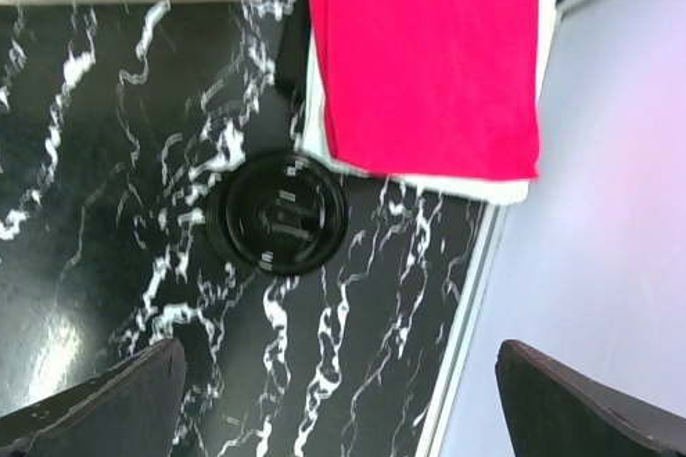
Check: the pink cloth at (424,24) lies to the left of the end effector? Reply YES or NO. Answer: NO
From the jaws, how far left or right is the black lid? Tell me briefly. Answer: It's 4.6 cm to the left.
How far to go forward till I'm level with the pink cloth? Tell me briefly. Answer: About 37.7 cm, forward only.
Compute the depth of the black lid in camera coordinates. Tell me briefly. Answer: 38.5 cm.
